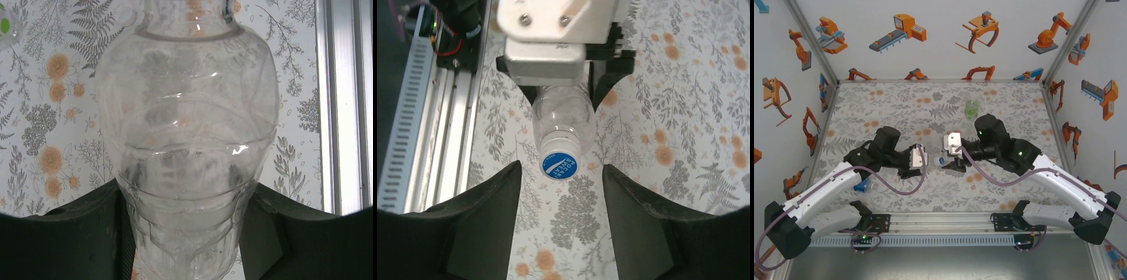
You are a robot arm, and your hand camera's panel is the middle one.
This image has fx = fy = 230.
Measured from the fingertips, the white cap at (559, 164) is 14 mm away.
